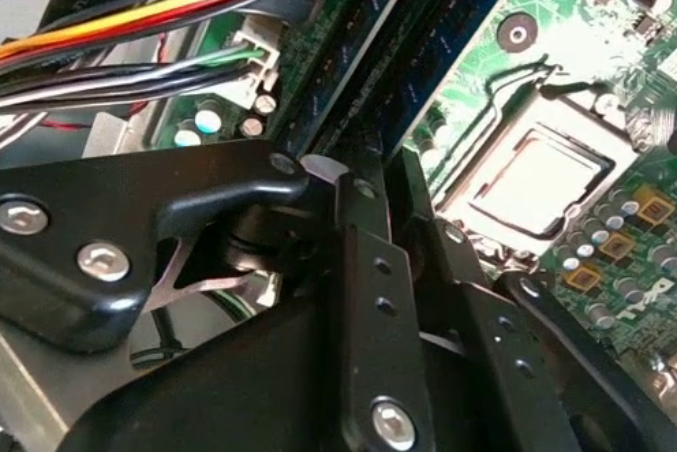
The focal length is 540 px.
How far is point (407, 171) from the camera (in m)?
0.147
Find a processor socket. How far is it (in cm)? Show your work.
Location: (553, 156)
Endpoints: (481, 236), (594, 115)
Apparent size = sqrt((594 - 481)^2 + (236 - 115)^2) = 166 px
Actual size: about 5.5 cm
Distance from the camera = focal length * actual size / apparent size = 540 * 5.5 / 166 = 17.9 cm
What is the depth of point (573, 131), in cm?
17.3
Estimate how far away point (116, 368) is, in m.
0.072
